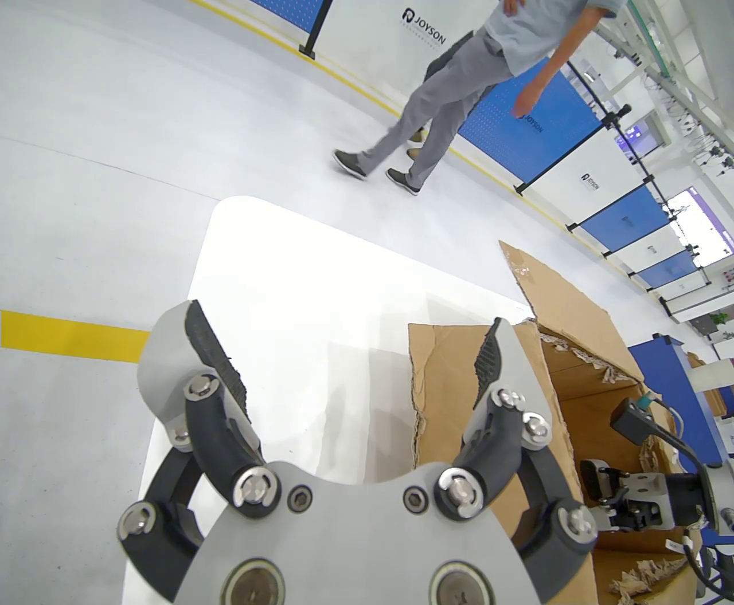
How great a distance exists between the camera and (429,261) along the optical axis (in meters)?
1.70

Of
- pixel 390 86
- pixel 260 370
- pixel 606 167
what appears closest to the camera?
pixel 260 370

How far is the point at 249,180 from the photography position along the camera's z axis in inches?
48.41

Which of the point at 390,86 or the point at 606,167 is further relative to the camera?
the point at 606,167

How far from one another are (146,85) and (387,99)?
1.97 metres

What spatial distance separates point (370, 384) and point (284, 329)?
0.392ft

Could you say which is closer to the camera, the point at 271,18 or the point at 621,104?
the point at 271,18

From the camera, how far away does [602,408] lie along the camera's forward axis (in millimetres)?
405

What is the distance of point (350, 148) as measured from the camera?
5.830ft

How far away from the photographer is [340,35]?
6.516 ft

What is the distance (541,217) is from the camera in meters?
3.35

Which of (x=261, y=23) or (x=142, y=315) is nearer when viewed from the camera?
(x=142, y=315)

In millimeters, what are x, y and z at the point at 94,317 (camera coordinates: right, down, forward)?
(-743, 26, 738)

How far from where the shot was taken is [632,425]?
27.7 centimetres

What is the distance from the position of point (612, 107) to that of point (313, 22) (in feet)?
9.61

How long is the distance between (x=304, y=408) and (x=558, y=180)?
4.12 metres

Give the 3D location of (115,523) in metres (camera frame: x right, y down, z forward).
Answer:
(-0.583, 0.520, 0.599)

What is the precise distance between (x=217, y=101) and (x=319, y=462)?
1.75 meters

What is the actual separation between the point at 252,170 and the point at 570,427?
145.5 cm

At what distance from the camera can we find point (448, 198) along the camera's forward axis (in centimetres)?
221.7

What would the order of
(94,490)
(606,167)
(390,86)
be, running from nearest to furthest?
(94,490), (390,86), (606,167)

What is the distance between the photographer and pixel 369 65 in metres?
2.18

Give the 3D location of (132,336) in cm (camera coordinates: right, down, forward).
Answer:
(-65.2, 8.2, 76.9)
